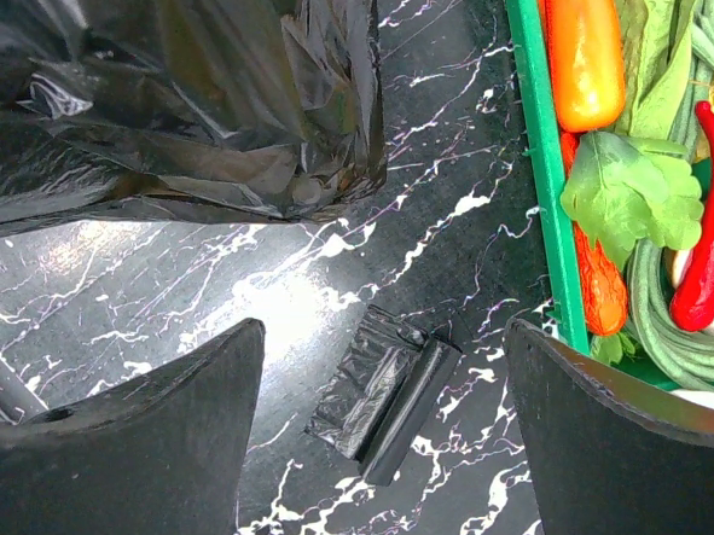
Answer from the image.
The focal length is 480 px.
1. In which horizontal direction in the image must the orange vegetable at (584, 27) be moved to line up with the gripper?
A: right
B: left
B
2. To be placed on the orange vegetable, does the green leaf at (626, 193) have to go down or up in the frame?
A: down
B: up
B
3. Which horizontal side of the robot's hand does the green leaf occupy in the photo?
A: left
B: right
B
